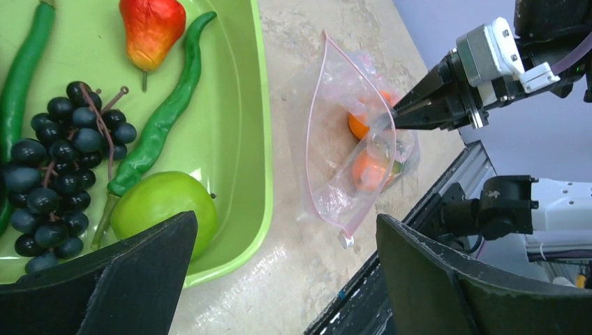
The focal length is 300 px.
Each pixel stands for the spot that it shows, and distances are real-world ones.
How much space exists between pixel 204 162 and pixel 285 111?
0.141 metres

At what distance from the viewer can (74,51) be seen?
27.7 cm

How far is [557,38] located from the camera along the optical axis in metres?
0.280

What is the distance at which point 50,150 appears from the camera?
0.716 ft

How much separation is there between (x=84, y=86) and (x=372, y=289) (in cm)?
40.2

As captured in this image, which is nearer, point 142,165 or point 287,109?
point 142,165

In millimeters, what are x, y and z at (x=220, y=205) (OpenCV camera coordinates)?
(-84, 39, 316)

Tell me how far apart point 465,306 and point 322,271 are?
0.329 meters

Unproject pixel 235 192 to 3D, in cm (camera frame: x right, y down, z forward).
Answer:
(-6.6, 2.5, 30.8)

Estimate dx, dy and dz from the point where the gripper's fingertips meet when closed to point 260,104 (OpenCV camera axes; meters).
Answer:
(-0.032, -0.088, 0.147)

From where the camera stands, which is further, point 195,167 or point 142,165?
point 195,167

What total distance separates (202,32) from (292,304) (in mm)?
341

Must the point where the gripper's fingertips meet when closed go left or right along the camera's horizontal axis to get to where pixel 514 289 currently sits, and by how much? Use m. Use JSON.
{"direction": "right", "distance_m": 0.051}

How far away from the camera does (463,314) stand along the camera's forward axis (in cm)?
6.9

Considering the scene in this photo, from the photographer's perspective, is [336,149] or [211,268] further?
[336,149]

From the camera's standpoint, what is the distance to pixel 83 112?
9.02 inches

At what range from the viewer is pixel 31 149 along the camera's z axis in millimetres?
207

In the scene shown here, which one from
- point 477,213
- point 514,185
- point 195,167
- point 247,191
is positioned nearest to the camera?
point 247,191

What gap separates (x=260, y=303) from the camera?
12.82 inches

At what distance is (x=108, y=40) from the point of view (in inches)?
11.71

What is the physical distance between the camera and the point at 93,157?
0.246 metres

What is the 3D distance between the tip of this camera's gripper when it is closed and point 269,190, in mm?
127

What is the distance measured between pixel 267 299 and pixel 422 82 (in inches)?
11.40

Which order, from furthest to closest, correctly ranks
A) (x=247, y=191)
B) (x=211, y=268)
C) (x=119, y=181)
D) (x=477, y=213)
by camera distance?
(x=477, y=213) → (x=247, y=191) → (x=119, y=181) → (x=211, y=268)

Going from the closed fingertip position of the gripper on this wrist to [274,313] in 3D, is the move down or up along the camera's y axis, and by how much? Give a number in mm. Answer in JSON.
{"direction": "down", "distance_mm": 136}

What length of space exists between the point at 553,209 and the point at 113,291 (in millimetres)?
513

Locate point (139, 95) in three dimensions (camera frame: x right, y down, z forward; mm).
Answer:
(-162, -74, 303)
